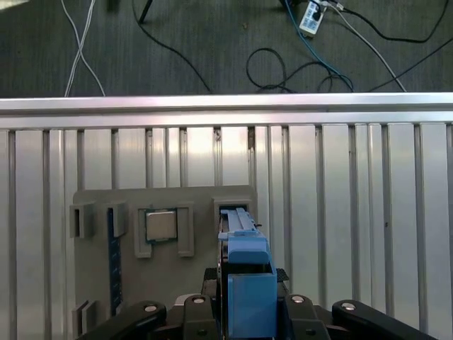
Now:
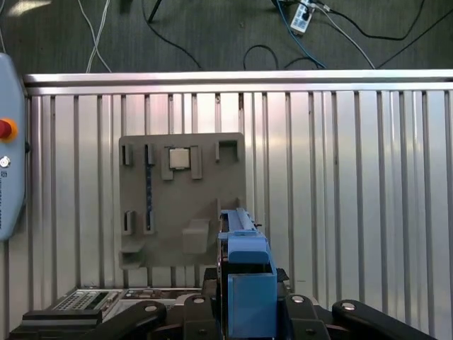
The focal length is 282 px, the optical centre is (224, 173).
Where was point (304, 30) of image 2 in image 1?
[314, 32]
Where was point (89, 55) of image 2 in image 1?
[73, 60]
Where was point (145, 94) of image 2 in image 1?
[112, 129]
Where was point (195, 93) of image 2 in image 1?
[185, 127]
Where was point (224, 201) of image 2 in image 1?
hidden
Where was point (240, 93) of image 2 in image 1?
[248, 126]
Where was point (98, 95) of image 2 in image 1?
[43, 130]
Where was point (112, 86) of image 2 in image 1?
[68, 116]
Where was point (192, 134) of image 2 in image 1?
[181, 187]
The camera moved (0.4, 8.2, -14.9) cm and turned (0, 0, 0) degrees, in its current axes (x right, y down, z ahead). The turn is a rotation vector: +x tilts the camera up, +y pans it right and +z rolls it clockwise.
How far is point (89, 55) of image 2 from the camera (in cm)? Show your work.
In image 1: (73, 60)
Lens distortion: small
Without the rotation = (73, 60) rotated by (0, 0, 0) degrees = (73, 60)
Parallax in x = 73 - 89 = -16 px
Pixels from centre = 73 - 224 = -151 px
Depth = (focal length * move right - pixels from centre * move ahead) / parallax = (282 * 0.4 - (-151) * (-14.9)) / (-16) = (112.8 - 2249.9) / (-16) = -2137.1 / (-16) = 133.6 cm
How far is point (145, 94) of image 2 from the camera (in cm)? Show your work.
In image 1: (112, 129)
Lens distortion: small
Without the rotation = (112, 129) rotated by (0, 0, 0) degrees = (112, 129)
Parallax in y = 129 - 94 = 35 px
Pixels from centre = 129 - 173 = -44 px
Depth = (focal length * move down - pixels from centre * move ahead) / parallax = (282 * 8.2 - (-44) * (-14.9)) / 35 = (2312.4 - 655.6) / 35 = 1656.8 / 35 = 47.3 cm
